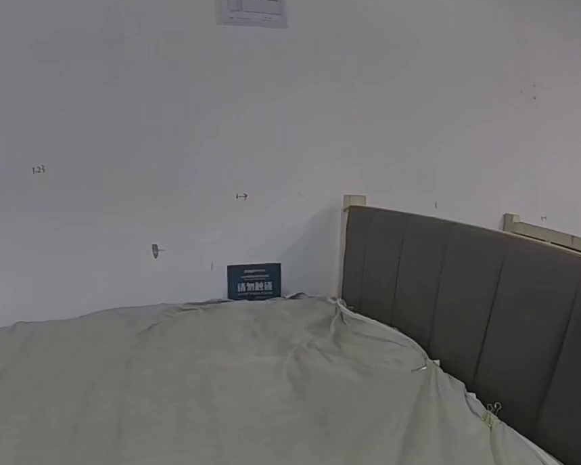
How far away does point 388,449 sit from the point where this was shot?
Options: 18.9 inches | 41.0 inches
18.9 inches
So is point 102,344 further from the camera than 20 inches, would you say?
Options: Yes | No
Yes
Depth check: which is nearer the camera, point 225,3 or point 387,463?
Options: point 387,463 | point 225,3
point 387,463
